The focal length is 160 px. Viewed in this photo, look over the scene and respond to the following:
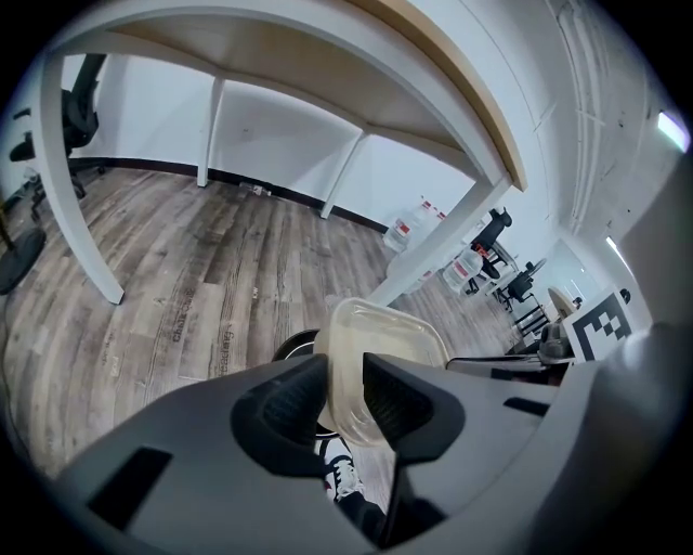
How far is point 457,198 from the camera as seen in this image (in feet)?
4.99

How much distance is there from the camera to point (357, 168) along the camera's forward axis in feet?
3.80

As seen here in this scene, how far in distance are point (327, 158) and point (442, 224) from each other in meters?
1.08

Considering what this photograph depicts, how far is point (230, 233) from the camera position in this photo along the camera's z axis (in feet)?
2.44

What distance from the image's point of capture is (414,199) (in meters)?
1.46

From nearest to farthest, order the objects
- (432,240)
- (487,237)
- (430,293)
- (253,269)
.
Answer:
(432,240)
(253,269)
(430,293)
(487,237)

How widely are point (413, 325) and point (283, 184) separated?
135.0 cm

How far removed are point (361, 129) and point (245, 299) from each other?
1.30 m

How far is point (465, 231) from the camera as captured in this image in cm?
34.6

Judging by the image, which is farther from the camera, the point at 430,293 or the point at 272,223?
the point at 430,293

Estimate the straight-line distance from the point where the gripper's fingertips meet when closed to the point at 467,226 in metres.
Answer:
0.40

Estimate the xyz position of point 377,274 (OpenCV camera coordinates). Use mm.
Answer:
(223, 4, 1143)

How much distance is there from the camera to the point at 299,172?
43.60 inches

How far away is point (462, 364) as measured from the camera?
0.467 ft

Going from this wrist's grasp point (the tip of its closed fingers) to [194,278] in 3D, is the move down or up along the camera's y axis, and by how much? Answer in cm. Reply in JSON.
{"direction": "up", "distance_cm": 3.8}

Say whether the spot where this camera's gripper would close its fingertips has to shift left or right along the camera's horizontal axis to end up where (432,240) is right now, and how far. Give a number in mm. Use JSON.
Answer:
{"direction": "right", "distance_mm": 221}

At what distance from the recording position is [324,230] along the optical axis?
119.4 centimetres

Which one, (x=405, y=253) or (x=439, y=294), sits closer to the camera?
(x=405, y=253)

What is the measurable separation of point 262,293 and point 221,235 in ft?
1.32

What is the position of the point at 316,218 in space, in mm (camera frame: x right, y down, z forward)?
(-229, -443, 1259)

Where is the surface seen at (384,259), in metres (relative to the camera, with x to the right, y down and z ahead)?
(0.331, -0.123, 1.357)

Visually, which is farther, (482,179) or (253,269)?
(253,269)

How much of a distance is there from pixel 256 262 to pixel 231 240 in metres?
0.20

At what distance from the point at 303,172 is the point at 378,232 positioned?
93.9 cm

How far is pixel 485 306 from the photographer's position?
2126mm

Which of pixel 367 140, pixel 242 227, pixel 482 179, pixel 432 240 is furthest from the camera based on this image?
pixel 367 140

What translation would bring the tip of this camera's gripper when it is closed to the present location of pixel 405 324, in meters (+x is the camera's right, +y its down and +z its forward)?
(0.058, 0.002, 0.060)
